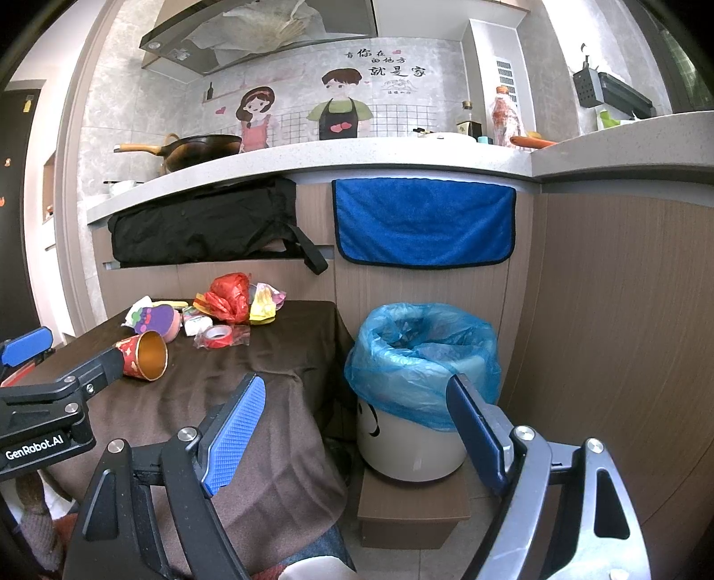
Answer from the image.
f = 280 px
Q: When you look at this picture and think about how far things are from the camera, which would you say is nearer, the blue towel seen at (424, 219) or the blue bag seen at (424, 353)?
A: The blue bag
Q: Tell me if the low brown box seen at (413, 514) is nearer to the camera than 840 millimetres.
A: Yes
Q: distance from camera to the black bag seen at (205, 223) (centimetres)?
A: 55.2 centimetres
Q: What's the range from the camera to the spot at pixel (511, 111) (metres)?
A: 0.579 metres
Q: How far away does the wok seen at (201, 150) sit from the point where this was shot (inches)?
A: 28.9 inches
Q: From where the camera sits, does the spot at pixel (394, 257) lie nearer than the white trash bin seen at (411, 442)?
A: No
